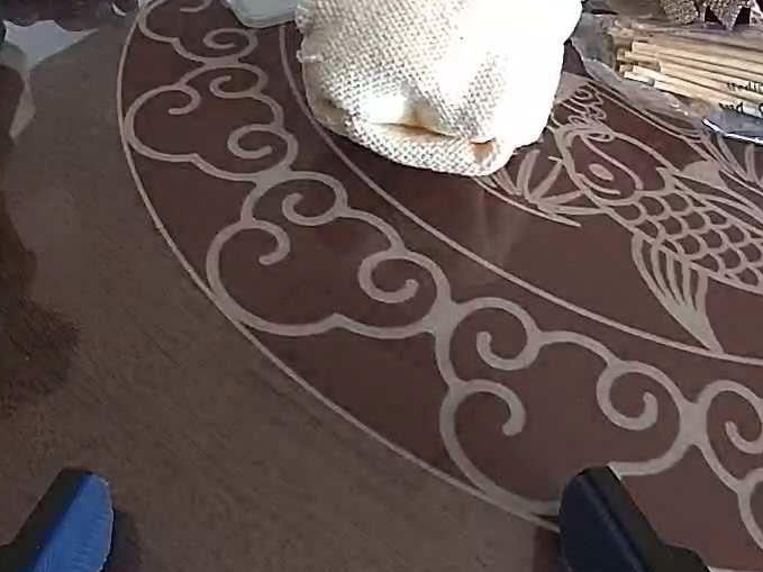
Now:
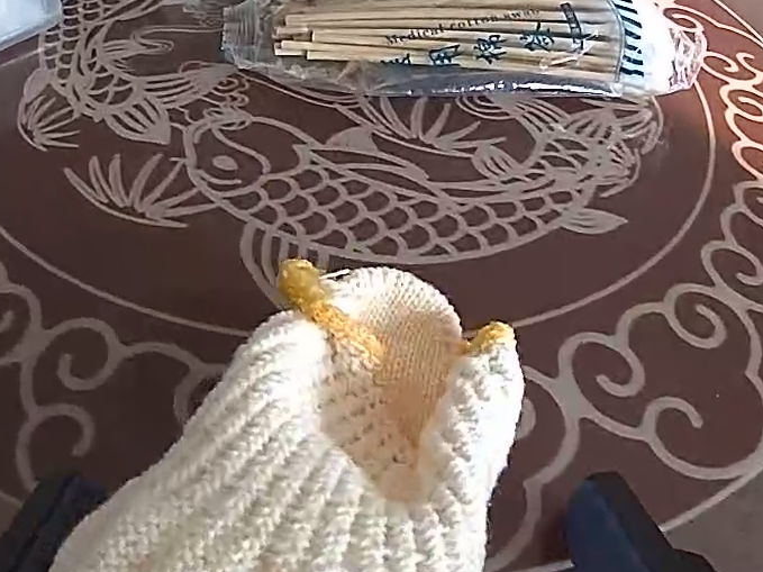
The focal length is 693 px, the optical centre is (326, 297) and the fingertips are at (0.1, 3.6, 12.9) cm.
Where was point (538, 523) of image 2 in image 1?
out of view
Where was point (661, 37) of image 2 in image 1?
out of view
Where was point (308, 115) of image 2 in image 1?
[660, 140]
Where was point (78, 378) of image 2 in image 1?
[499, 357]
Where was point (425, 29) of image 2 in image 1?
[757, 83]
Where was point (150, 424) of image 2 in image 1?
[577, 411]
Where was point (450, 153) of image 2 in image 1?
out of view
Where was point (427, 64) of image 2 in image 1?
[756, 115]
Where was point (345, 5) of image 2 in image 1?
[685, 43]
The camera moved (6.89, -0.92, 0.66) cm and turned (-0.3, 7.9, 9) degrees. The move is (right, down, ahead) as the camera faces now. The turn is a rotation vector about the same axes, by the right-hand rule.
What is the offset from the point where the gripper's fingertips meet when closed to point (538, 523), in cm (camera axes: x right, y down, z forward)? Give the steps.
Same point in image 1: out of view, so can't triangulate
Depth by eye: about 11.8 cm
Right of the camera: about 3.9 cm
Down from the camera: about 4.1 cm
From the fingertips = (right, down, depth) - fingertips = (3.9, 4.1, 11.8) - (0.1, 3.6, 12.9) = (3.8, 0.5, -1.1) cm
Between the fingers? maybe
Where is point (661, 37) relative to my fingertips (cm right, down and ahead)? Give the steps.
Same point in image 1: out of view, so can't triangulate
Depth by eye: about 17.7 cm
Right of the camera: about 9.9 cm
Down from the camera: about -7.7 cm
From the fingertips = (right, down, depth) - fingertips = (9.9, -7.7, 17.7) - (0.1, 3.6, 12.9) = (9.8, -11.3, 4.8) cm
Between the fingers? no
